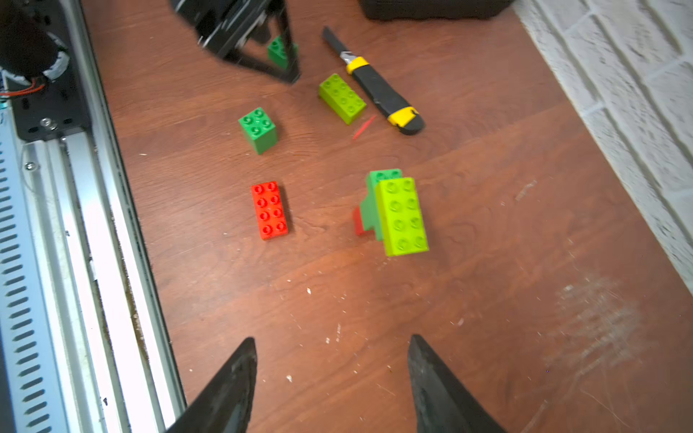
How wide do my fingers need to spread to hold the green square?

About 1.4 in.

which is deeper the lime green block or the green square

The green square is more distant.

